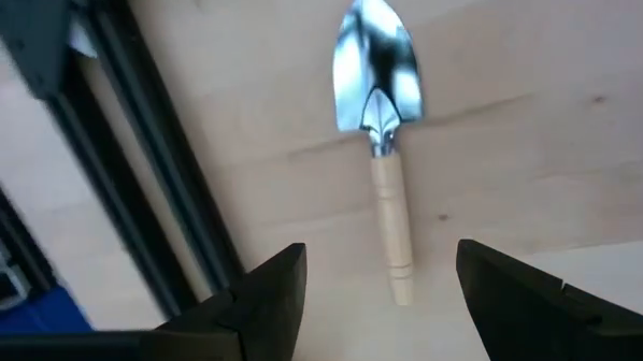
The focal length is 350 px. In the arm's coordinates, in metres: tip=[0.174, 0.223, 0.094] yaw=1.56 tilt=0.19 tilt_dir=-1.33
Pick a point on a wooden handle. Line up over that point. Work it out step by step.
Wooden handle: at (388, 178)
Going straight down, the gripper lands at: (397, 159)
Error right in the image ≈ -0.004 m
Error up in the image ≈ -0.012 m
Image right, in the arm's axes = (cos(yaw), sin(yaw)) = (cos(1.56), sin(1.56)) = (0.011, 1.000)
Image up, in the arm's axes = (-sin(yaw), cos(yaw)) = (-1.000, 0.011)
Move = error right × image right + error up × image up = -0.004 × (0.011, 1.000) + (-0.012) × (-1.000, 0.011) = (0.012, -0.004) m
Target = tip + move = (0.174, 0.223) + (0.012, -0.004) = (0.186, 0.219) m
Distance to move = √(0.012² + (-0.004)²) = 0.013 m
Lined up already (within 0.02 m)? 0.013 < 0.02, so yes
